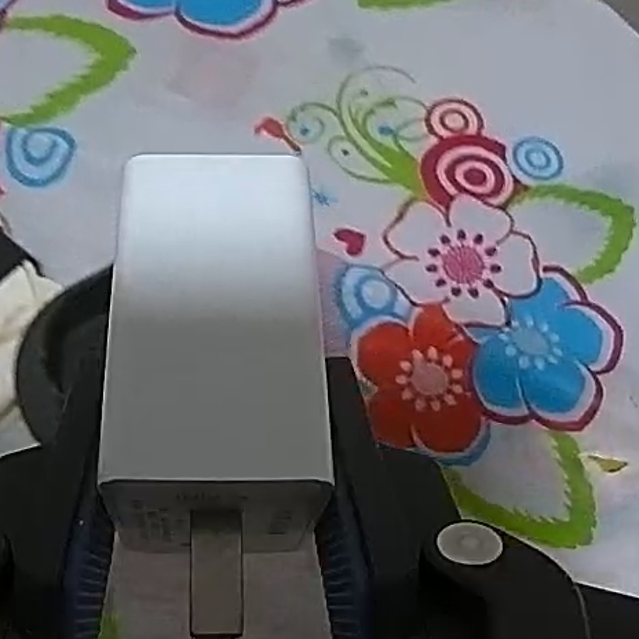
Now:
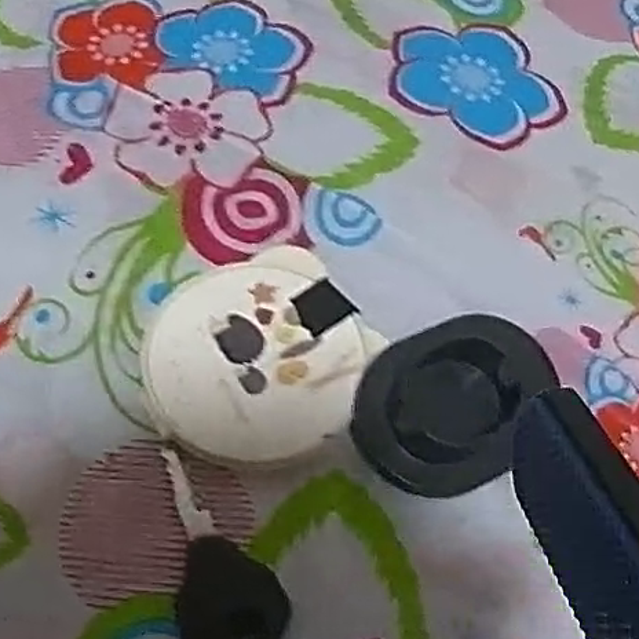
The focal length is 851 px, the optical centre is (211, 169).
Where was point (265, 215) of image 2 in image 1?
out of view
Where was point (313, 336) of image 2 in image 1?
out of view
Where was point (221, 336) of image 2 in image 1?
out of view
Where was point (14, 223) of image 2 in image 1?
out of view
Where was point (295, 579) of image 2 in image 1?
out of view
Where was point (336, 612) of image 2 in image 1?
hidden
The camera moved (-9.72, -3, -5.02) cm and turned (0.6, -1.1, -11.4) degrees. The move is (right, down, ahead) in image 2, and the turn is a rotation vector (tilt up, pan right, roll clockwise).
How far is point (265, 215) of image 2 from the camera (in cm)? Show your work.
Match in image 1: out of view, so can't triangulate
Estimated depth ~ 31.6 cm
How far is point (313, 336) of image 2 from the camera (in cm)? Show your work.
Match in image 1: out of view, so can't triangulate
Estimated depth ~ 26.9 cm
